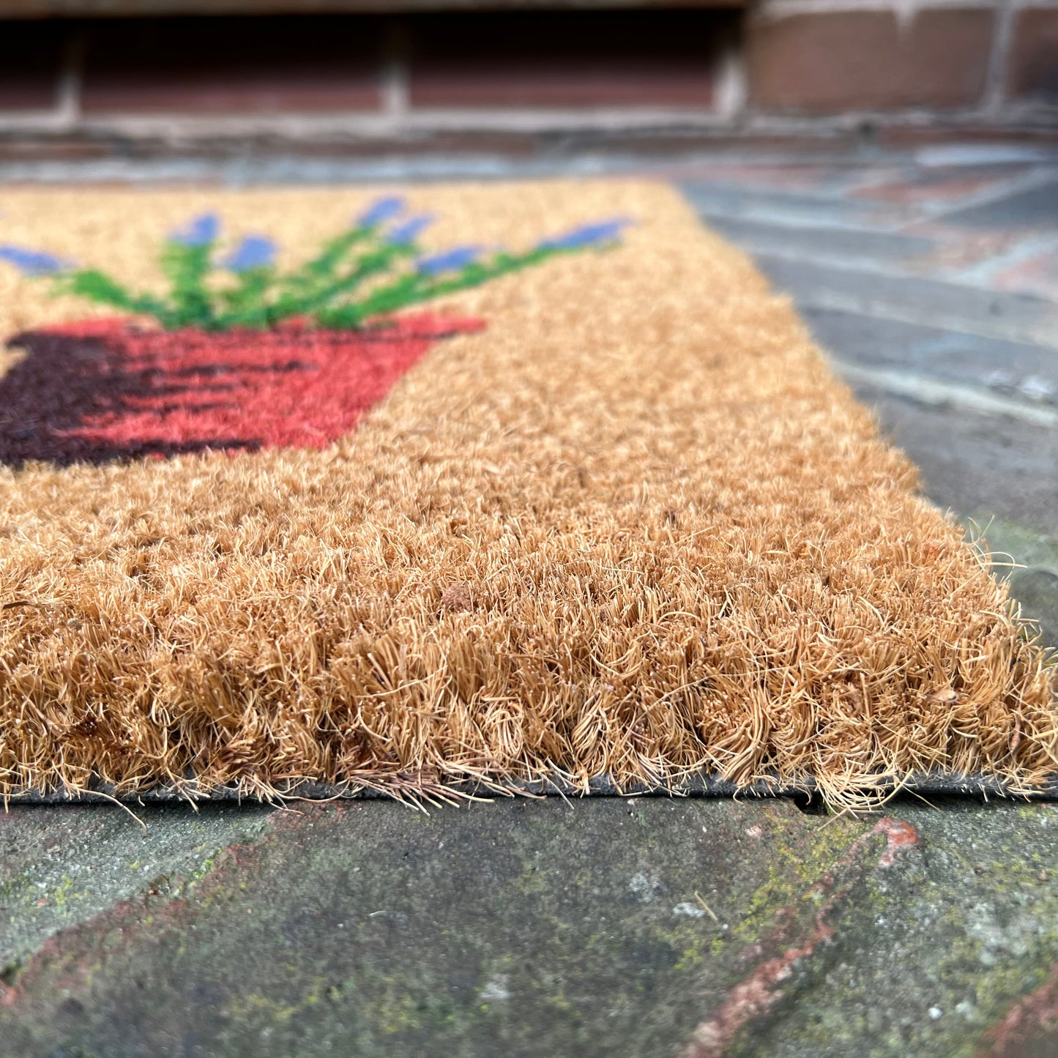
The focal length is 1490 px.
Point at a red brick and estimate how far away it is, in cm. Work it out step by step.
Location: (867, 59)
Edge pixels: (749, 66), (988, 53)
Apparent size = √((988 - 749)² + (66 - 53)²) = 239 px
Physical size ≈ 20.5 cm
Distance = focal length · physical size / apparent size = 1490 · 20.5 / 239 = 127.8 cm
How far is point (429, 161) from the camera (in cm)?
133.0
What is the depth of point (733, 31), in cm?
130.5
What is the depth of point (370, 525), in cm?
64.0
